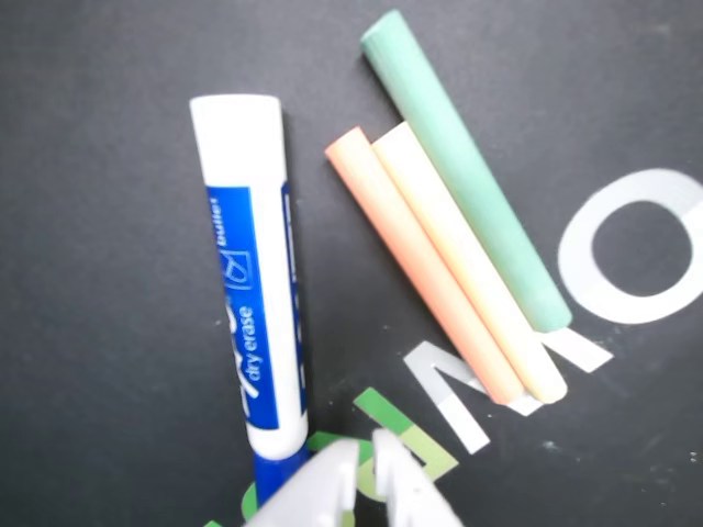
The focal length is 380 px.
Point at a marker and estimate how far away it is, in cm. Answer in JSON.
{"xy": [237, 126], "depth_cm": 7.6}
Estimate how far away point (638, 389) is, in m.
0.108
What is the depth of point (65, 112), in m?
0.094
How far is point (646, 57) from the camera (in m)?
0.081
